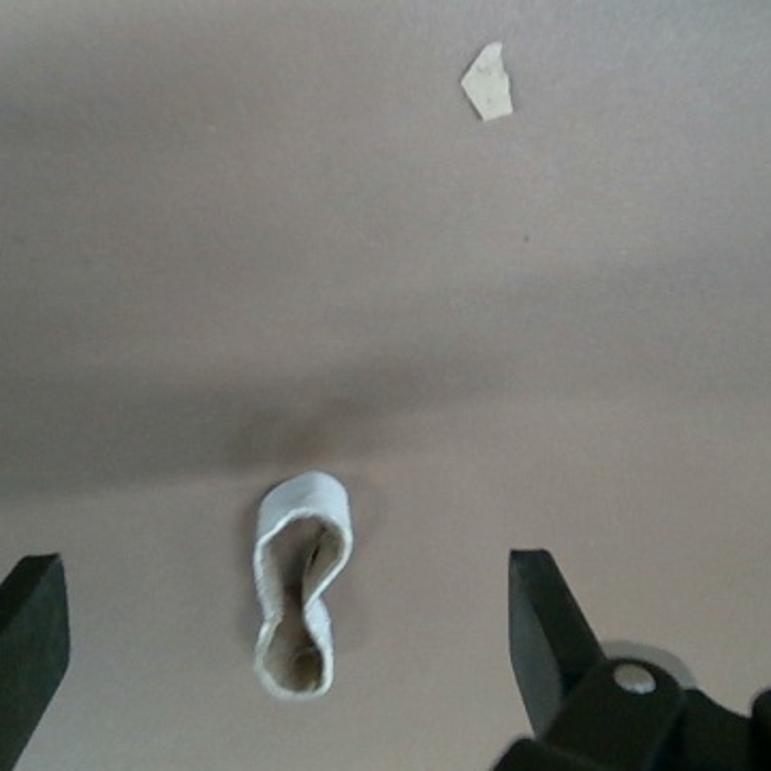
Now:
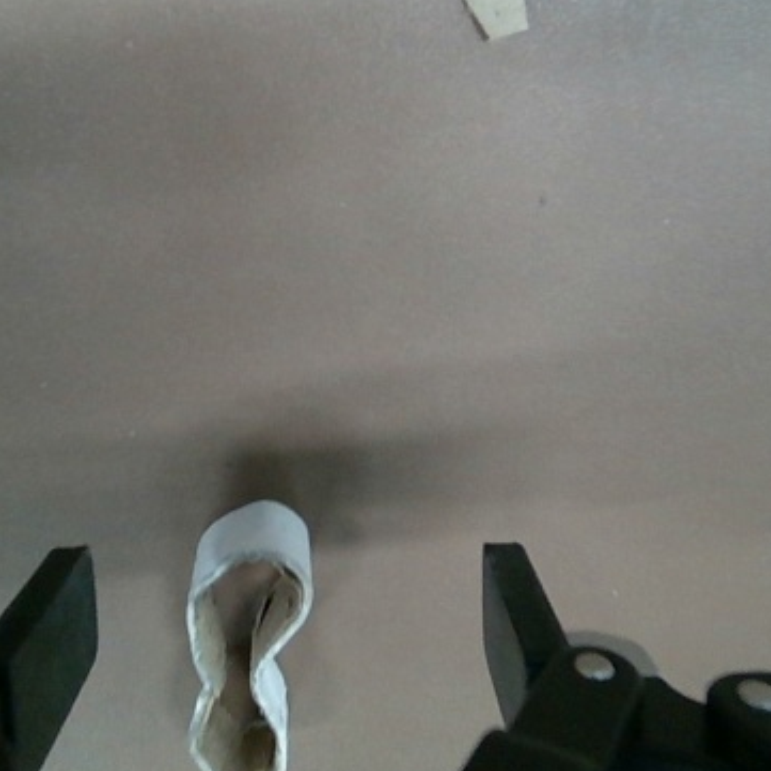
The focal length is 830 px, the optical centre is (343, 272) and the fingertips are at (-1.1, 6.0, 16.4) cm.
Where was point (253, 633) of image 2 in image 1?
[304, 575]
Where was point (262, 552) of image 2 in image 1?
[311, 512]
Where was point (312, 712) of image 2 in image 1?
[351, 638]
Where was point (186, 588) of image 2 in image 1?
[253, 538]
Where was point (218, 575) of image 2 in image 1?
[277, 530]
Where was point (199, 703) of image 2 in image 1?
[263, 629]
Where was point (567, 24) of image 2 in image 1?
[542, 107]
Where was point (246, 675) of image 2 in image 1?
[299, 610]
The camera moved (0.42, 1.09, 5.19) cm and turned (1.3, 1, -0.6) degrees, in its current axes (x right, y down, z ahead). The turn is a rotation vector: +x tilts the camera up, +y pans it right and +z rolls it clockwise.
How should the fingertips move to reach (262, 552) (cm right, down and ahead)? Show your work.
Same point in image 1: (311, 512)
Lens distortion: small
Corrected for the turn = (311, 512) rotated by (-1.3, -1, 0.6) degrees = (294, 532)
Parallax in x = 294 - 262 = 32 px
Pixels from centre = 294 - 343 = -49 px
Depth = (focal length · move right - pixels from centre · move ahead) / parallax = (830 · 0.42 - (-49) · 5.19) / 32 = (348.6 - (-254.31)) / 32 = 602.91 / 32 = 18.8 cm
Right of the camera = (x - centre x) · depth / focal length = (262 - 343) · 18.8 / 830 = -1.8 cm
Down from the camera = (y - centre y) · depth / focal length = (552 - 272) · 18.8 / 830 = 6.3 cm
Offset = (right, down, depth) - fingertips = (-1.8, 6.3, 18.8) - (-1.1, 6.0, 16.4) = (-0.7, 0.3, 2.4) cm
Is that point where the fingertips would close? no
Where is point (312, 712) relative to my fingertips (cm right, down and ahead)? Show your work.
Same point in image 1: (351, 638)
Lens distortion: small
Corrected for the turn = (351, 638) rotated by (-1.3, -1, 0.6) degrees = (333, 661)
Parallax in y = 661 - 712 = -51 px
Pixels from centre = 661 - 272 = 389 px
Depth = (focal length · move down - pixels from centre · move ahead) / parallax = (830 · 1.09 - 389 · 5.19) / (-51) = (904.7 - 2018.91) / (-51) = -1114.21 / (-51) = 21.8 cm
Right of the camera = (x - centre x) · depth / focal length = (312 - 343) · 21.8 / 830 = -0.8 cm
Down from the camera = (y - centre y) · depth / focal length = (712 - 272) · 21.8 / 830 = 11.6 cm
Offset = (right, down, depth) - fingertips = (-0.8, 11.6, 21.8) - (-1.1, 6.0, 16.4) = (0.3, 5.6, 5.4) cm
Is that point where the fingertips would close? no
